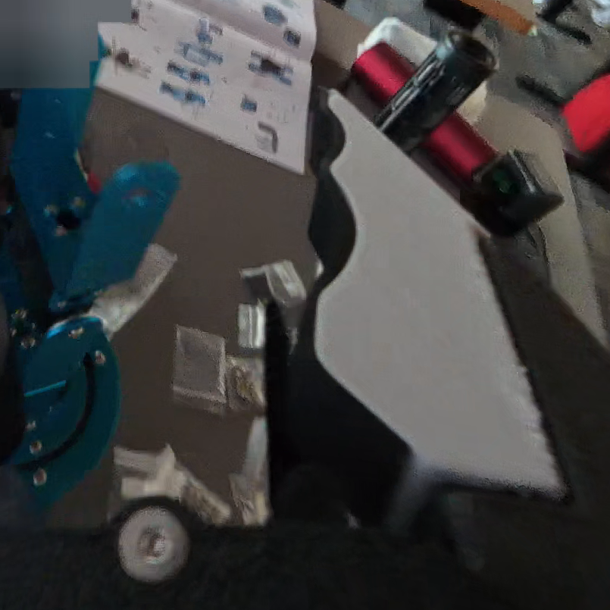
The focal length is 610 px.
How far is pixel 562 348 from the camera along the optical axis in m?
0.086

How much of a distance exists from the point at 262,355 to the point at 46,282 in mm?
320

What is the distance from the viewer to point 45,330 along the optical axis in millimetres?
215

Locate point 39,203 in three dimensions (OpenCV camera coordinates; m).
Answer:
(-0.090, -0.034, 0.193)

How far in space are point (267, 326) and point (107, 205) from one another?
0.369 meters

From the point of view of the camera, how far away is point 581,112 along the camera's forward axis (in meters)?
2.942

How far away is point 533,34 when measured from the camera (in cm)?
353.3

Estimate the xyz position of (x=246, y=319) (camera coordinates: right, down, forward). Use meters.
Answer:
(-0.052, 0.007, 0.520)

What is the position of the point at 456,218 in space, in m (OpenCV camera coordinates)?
(0.022, -0.015, 0.101)

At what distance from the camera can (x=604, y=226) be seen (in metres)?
2.623

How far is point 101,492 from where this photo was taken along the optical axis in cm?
39.6

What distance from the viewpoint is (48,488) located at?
309 millimetres

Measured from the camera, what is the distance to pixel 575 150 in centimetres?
292.0

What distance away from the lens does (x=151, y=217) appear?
0.545ft
